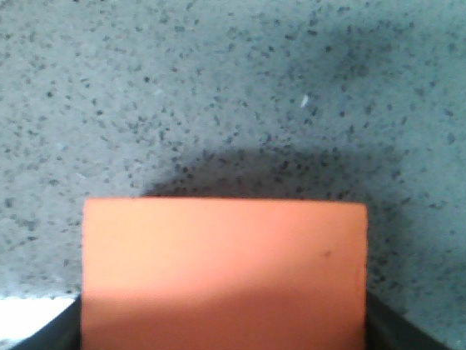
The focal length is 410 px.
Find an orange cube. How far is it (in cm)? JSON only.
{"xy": [223, 276], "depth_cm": 8.6}
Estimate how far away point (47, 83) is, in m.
0.148
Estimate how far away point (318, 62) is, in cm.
15.0
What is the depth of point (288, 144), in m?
0.149
